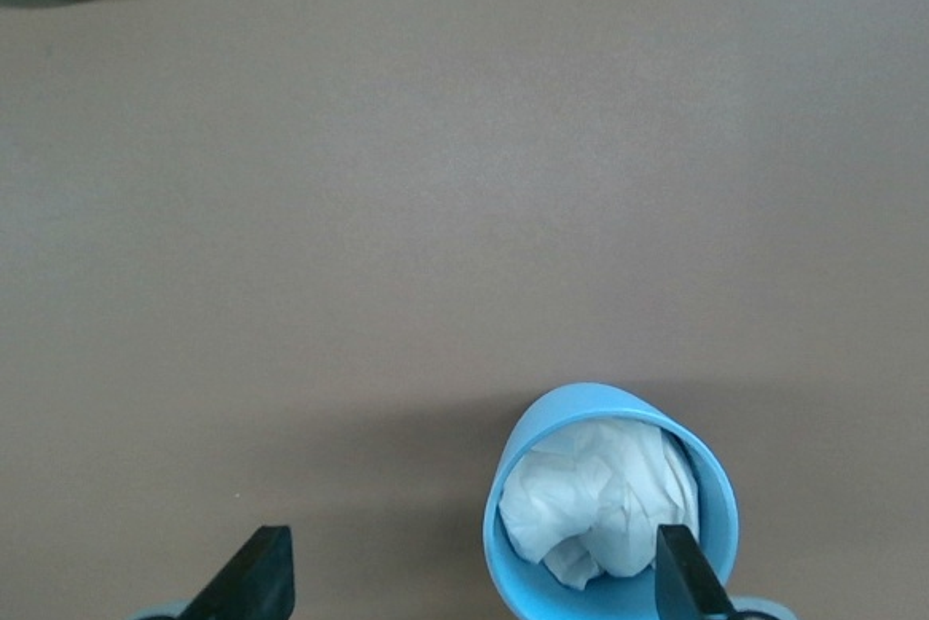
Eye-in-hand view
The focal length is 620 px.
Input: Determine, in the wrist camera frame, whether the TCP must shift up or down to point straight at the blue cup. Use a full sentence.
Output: To face the blue cup head-on, the arm should shift in its camera frame down.
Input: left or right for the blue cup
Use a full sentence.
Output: To bring the tool in line with the blue cup, nudge it right.
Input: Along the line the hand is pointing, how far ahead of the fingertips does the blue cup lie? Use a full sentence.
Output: Looking down the gripper's axis, the fingertips are behind the blue cup by 36 millimetres.
